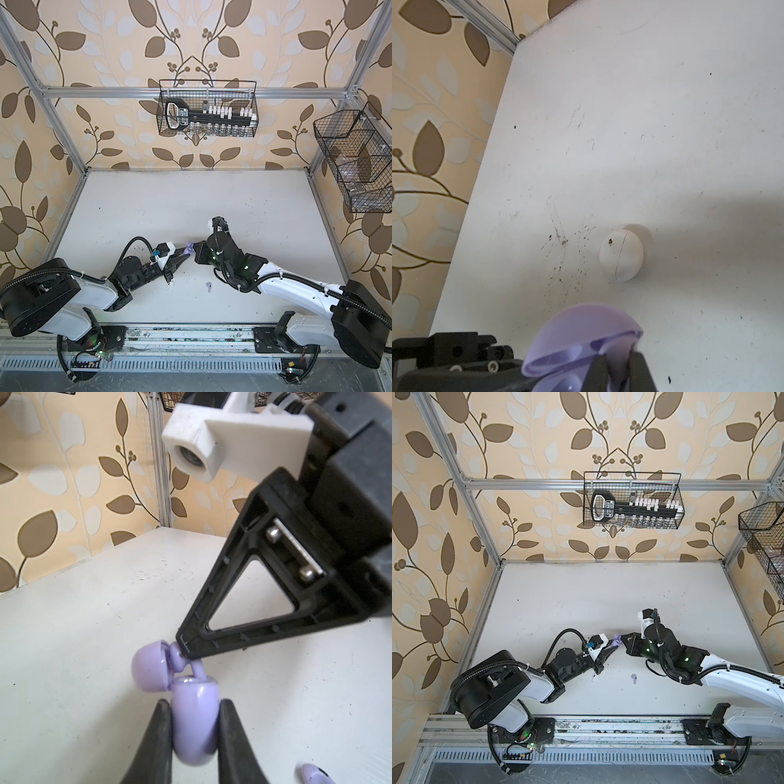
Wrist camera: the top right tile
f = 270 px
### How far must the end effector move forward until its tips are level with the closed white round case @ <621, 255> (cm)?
15.6 centimeters

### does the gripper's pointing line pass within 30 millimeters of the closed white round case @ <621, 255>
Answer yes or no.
no

